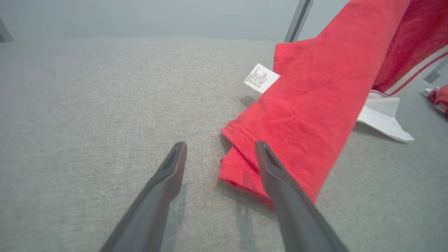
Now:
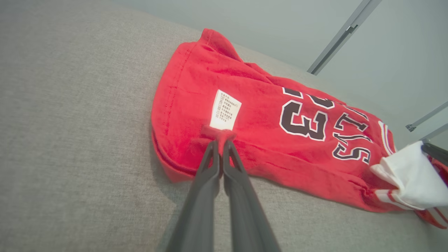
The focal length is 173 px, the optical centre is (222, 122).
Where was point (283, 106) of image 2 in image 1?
moved
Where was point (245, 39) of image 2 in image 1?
[210, 27]
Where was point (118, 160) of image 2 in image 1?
[40, 212]
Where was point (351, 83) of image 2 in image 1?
hidden
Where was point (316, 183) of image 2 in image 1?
hidden
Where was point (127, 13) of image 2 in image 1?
[61, 45]
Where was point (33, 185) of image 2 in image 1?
out of view
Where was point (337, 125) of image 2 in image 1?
moved
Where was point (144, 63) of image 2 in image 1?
[72, 96]
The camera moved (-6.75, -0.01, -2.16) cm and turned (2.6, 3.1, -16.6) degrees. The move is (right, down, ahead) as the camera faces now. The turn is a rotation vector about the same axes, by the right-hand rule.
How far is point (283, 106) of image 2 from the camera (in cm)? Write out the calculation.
Match in image 1: it moved, so can't triangulate
Depth by eye ≈ 20.4 cm
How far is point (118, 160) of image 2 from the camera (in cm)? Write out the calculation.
Match in image 1: (40, 212)
Lens distortion: too large to triangulate
Depth by eye ≈ 12.2 cm
